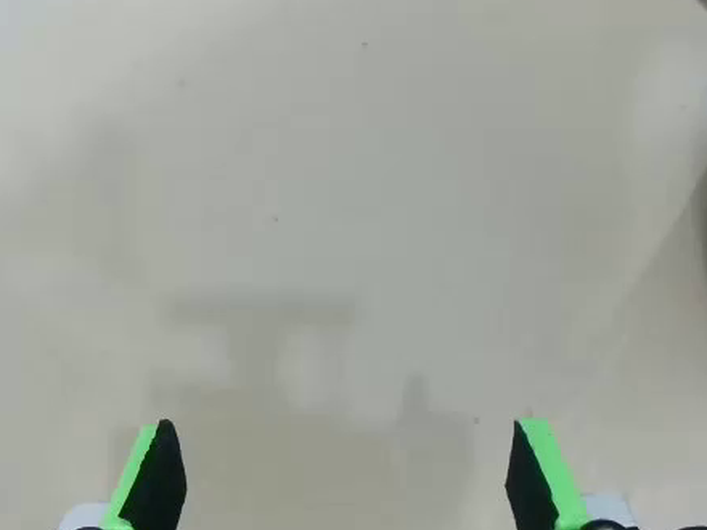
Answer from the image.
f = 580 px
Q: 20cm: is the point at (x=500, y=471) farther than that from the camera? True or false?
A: true
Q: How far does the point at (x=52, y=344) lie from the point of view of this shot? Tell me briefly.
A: Estimated at 22.5cm.
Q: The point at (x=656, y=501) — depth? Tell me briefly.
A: I'd say 26.2cm.
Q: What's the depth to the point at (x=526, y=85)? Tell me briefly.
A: The camera is 28.0cm from the point at (x=526, y=85).
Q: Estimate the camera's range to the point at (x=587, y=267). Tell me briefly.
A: It's roughly 27.2cm from the lens.
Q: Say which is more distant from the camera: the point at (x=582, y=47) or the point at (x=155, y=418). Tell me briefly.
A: It's the point at (x=582, y=47).
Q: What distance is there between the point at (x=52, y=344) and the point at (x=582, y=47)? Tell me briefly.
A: approx 30.5cm
